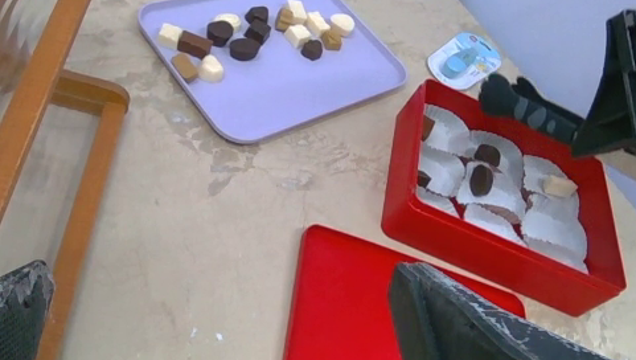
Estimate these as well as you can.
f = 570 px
[INFO] camera range to the spot at pixel (x=65, y=261) (inches): 16.7
[INFO] camera-to-spot at pixel (x=586, y=134) distance (inches): 19.8
[INFO] distance camera to the spot at pixel (x=296, y=52) (inches): 28.1
[INFO] range the spot at pixel (x=65, y=261) to the spot at pixel (x=386, y=113) (inches): 17.1
[INFO] the spot at pixel (x=386, y=113) camera depth (inches): 28.4
